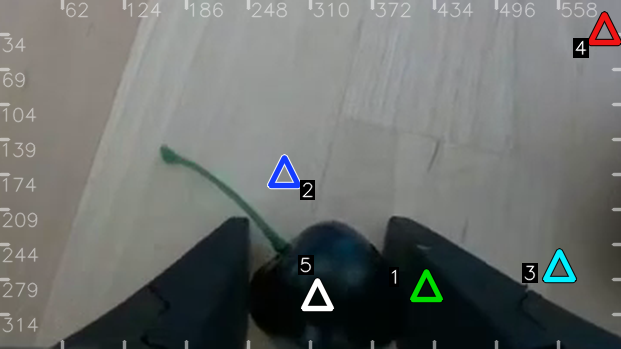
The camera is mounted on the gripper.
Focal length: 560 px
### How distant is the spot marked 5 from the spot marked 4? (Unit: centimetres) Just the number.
8.1

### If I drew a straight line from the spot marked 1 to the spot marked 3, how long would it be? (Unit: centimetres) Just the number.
3.7

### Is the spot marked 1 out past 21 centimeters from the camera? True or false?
False.

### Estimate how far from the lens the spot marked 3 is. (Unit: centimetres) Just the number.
11.0

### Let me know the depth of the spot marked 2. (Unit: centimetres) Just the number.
11.0

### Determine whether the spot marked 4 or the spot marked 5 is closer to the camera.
spot marked 5

